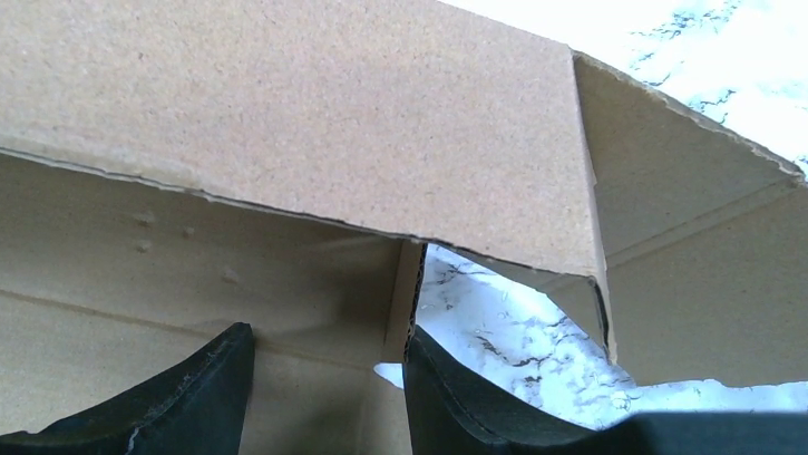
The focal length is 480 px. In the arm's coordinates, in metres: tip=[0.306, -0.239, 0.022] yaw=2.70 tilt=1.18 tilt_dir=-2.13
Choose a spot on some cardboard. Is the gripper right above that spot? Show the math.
Cardboard: pixel (315, 134)
Going straight down, the gripper lands at: (325, 334)
Gap right in the picture ≈ -0.021 m
Gap up in the picture ≈ 0.014 m
Picture right, in the arm's axes = (cos(yaw), sin(yaw)) = (cos(2.70), sin(2.70)) = (-0.904, 0.427)
Picture up, in the arm's axes = (-sin(yaw), cos(yaw)) = (-0.427, -0.904)
Move = gap right × picture right + gap up × picture up = -0.021 × (-0.904, 0.427) + 0.014 × (-0.427, -0.904) = (0.013, -0.022) m
Target = tip + move = (0.306, -0.239) + (0.013, -0.022) = (0.319, -0.261) m
Distance to move = √(0.013² + (-0.022)²) = 0.026 m
Lined up (within 0.02 m)? 0.026 ≥ 0.02, so no
